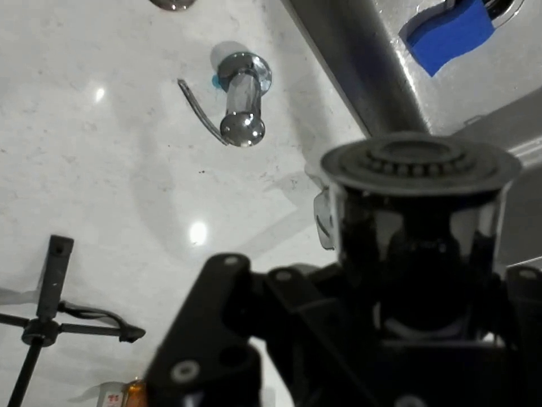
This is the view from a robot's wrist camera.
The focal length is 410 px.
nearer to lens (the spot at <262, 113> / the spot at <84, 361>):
the spot at <262, 113>
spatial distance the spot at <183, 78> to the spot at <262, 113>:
8.5 cm
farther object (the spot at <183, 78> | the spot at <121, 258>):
the spot at <121, 258>
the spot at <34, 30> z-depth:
37.3 cm
